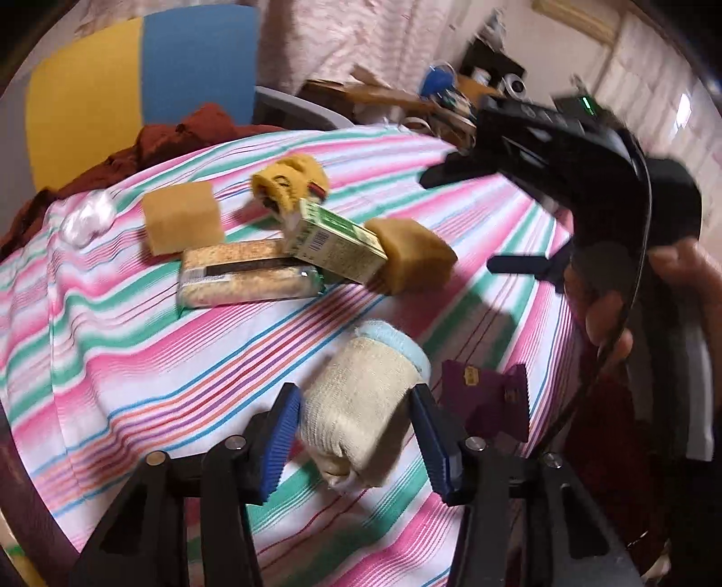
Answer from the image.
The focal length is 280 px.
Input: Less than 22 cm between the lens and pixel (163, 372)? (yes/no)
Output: yes
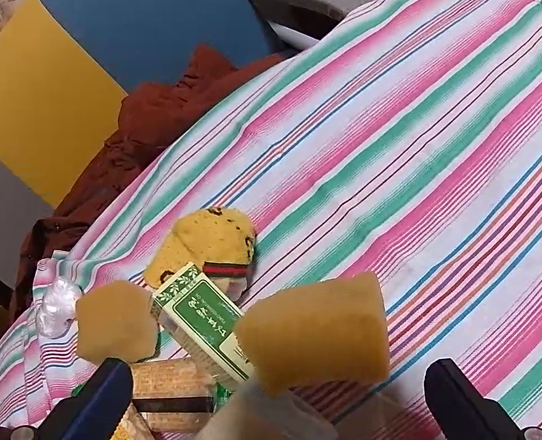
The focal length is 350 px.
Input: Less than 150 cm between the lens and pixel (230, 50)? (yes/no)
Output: yes
